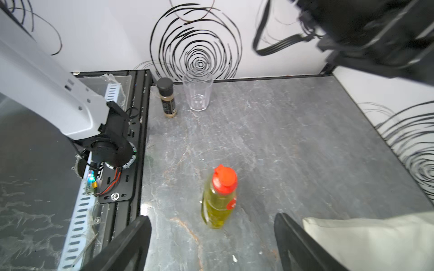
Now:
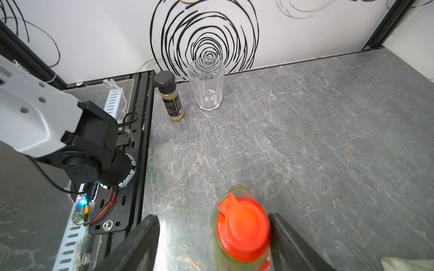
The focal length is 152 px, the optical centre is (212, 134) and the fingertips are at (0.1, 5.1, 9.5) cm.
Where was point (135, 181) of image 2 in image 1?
[136, 164]
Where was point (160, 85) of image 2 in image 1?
[161, 89]
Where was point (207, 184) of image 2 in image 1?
[194, 169]
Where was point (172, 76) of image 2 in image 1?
[171, 82]
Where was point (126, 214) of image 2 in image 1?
[130, 189]
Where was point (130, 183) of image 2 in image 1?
[132, 165]
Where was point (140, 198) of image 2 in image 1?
[140, 177]
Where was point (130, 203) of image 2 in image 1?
[133, 181]
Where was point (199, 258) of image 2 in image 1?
[186, 220]
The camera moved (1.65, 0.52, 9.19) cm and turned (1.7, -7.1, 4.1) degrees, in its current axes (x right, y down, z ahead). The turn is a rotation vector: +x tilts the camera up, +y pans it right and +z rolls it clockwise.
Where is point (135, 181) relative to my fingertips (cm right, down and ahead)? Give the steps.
Same point in image 1: (136, 164)
Lens distortion: small
Without the rotation = (136, 164) rotated by (-1.7, 7.1, -4.1) degrees = (160, 172)
Disparity in x = 160 - 135 = 25 px
Pixels from centre = 160 - 212 = -52 px
Depth = (focal length * move right - pixels from centre * move ahead) / disparity = (152 * 1.65 - (-52) * 9.19) / 25 = (250.8 - (-477.88)) / 25 = 728.68 / 25 = 29.1 cm
Right of the camera ≈ -14.8 cm
Down from the camera ≈ 8.4 cm
From the fingertips = (right, down, depth) - fingertips = (-14.8, 8.4, 29.1) - (0.1, 5.1, 9.5) = (-14.9, 3.3, 19.6) cm
Between the fingers? no
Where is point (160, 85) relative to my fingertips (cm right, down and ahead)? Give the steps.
Same point in image 1: (161, 89)
Lens distortion: small
Without the rotation = (161, 89) rotated by (-1.7, 7.1, -4.1) degrees = (179, 98)
Disparity in x = 179 - 160 = 19 px
Pixels from centre = 179 - 212 = -33 px
Depth = (focal length * move right - pixels from centre * move ahead) / disparity = (152 * 1.65 - (-33) * 9.19) / 19 = (250.8 - (-303.27)) / 19 = 554.07 / 19 = 29.2 cm
Right of the camera ≈ -10.0 cm
Down from the camera ≈ -9.0 cm
From the fingertips = (right, down, depth) - fingertips = (-10.0, -9.0, 29.2) - (0.1, 5.1, 9.5) = (-10.1, -14.1, 19.7) cm
Between the fingers? no
